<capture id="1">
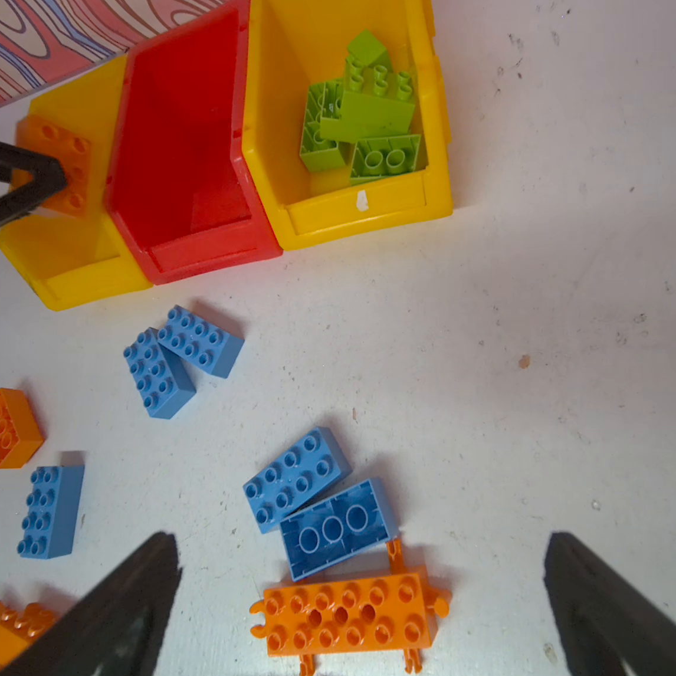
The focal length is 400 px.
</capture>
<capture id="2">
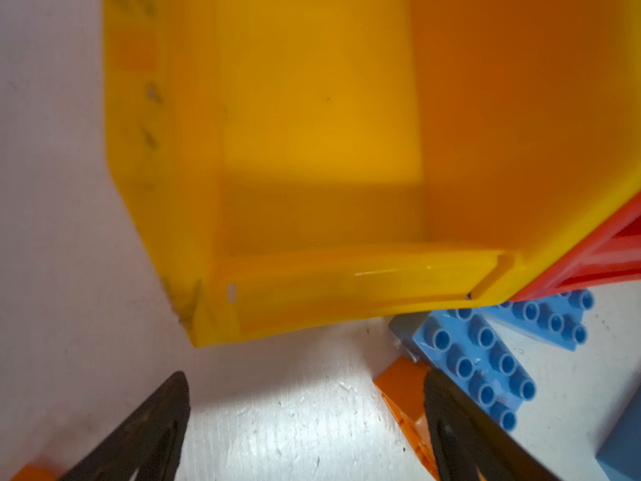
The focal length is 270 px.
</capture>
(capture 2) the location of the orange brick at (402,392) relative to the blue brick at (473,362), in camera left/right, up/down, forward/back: 0.033 metres to the left, 0.010 metres down and 0.004 metres back
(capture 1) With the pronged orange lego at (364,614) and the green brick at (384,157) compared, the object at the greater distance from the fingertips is the green brick.
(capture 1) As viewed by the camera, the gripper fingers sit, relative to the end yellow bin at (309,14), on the right.
